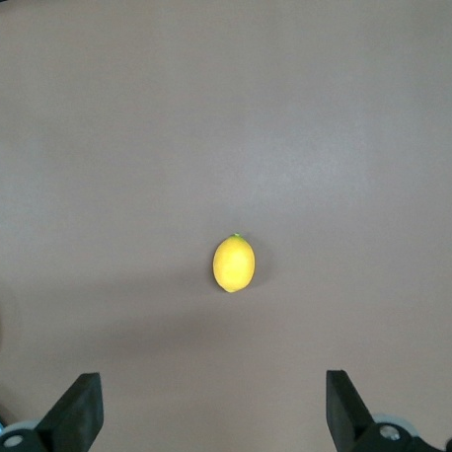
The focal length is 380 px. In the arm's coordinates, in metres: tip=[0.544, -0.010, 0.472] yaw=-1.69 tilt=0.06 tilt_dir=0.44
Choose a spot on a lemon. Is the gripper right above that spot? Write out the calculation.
Lemon: at (234, 257)
Going straight down, the gripper lands at: (239, 260)
Error right in the picture ≈ -0.008 m
Error up in the picture ≈ 0.005 m
Picture right, in the arm's axes = (cos(yaw), sin(yaw)) = (cos(-1.69), sin(-1.69)) = (-0.119, -0.993)
Picture up, in the arm's axes = (-sin(yaw), cos(yaw)) = (0.993, -0.119)
Move = error right · picture right + error up · picture up = -0.008 · (-0.119, -0.993) + 0.005 · (0.993, -0.119) = (0.006, 0.007) m
Goal = tip + move = (0.544, -0.010) + (0.006, 0.007) = (0.550, -0.003) m
Length of the move = √(0.006² + 0.007²) = 0.009 m
Lined up (within 0.02 m)? 0.009 < 0.02, so yes
